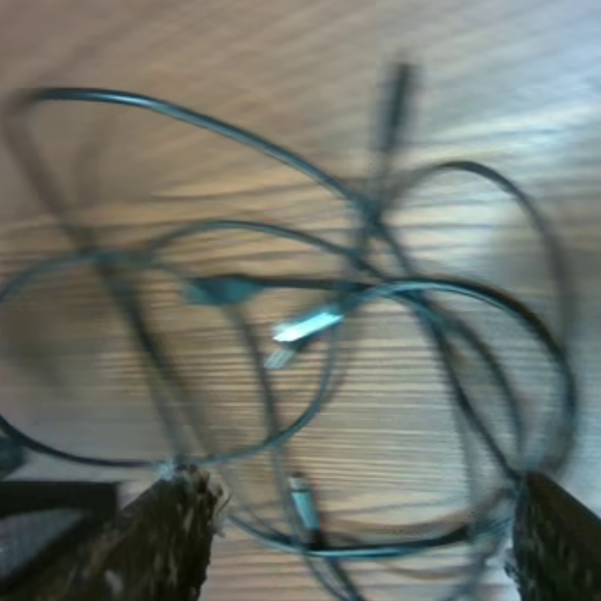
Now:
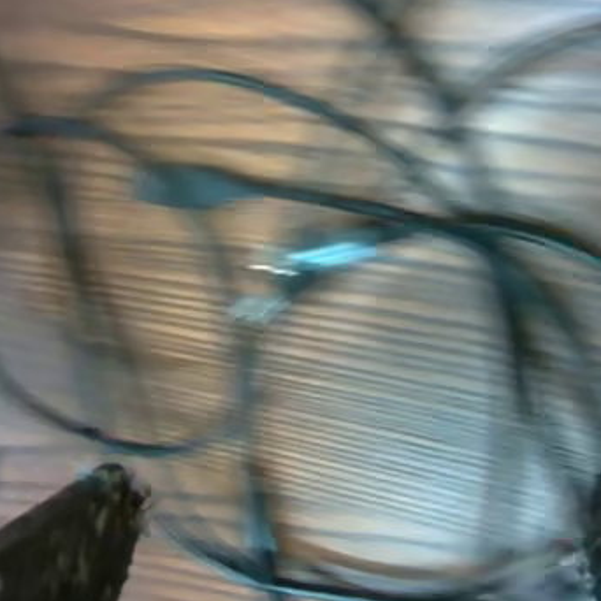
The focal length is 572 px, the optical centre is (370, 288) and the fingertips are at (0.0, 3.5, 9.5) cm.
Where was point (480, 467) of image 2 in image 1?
[444, 442]
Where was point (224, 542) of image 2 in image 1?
[282, 531]
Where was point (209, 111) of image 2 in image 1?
[225, 239]
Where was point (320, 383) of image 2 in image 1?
[326, 405]
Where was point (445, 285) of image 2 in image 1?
[394, 325]
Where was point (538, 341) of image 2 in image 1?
[457, 349]
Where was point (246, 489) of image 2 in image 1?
[292, 490]
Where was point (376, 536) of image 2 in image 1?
[388, 506]
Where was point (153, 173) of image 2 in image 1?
[195, 284]
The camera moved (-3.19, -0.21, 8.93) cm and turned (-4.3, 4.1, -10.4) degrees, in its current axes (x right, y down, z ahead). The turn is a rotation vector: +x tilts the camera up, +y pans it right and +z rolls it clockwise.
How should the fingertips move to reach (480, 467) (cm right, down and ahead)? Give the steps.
Same point in image 1: (444, 442)
Lens distortion: small
With the camera's turn undone = (444, 442) rotated by (4.3, -4.1, 10.4) degrees = (378, 403)
Shift in x = 378 - 480 = -102 px
Pixels from centre = 378 - 370 = 8 px
Depth = (focal length × move right - pixels from centre × move ahead) / shift = (572 × (-3.19) - 8 × 8.93) / (-102) = (-1824.68 - 71.44) / (-102) = -1896.12 / (-102) = 18.6 cm
Right of the camera = (x - centre x) × depth / focal length = (480 - 370) × 18.6 / 572 = 3.6 cm
Down from the camera = (y - centre y) × depth / focal length = (467 - 288) × 18.6 / 572 = 5.8 cm
From the fingertips = (right, down, depth) - fingertips = (3.6, 5.8, 18.6) - (0.0, 3.5, 9.5) = (3.6, 2.3, 9.1) cm
Between the fingers? no
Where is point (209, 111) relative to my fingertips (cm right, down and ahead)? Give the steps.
Same point in image 1: (225, 239)
Lens distortion: small
With the camera's turn undone = (225, 239) rotated by (4.3, -4.1, 10.4) degrees = (195, 164)
Shift in y = 164 - 111 = 53 px
Pixels from centre = 164 - 288 = -124 px
Depth = (focal length × move down - pixels from centre × move ahead) / shift = (572 × (-0.21) - (-124) × 8.93) / 53 = (-120.12 - (-1107.32)) / 53 = 987.2 / 53 = 18.6 cm
Right of the camera = (x - centre x) × depth / focal length = (209 - 370) × 18.6 / 572 = -5.2 cm
Down from the camera = (y - centre y) × depth / focal length = (111 - 288) × 18.6 / 572 = -5.8 cm
From the fingertips = (right, down, depth) - fingertips = (-5.2, -5.8, 18.6) - (0.0, 3.5, 9.5) = (-5.2, -9.3, 9.1) cm
Between the fingers? no
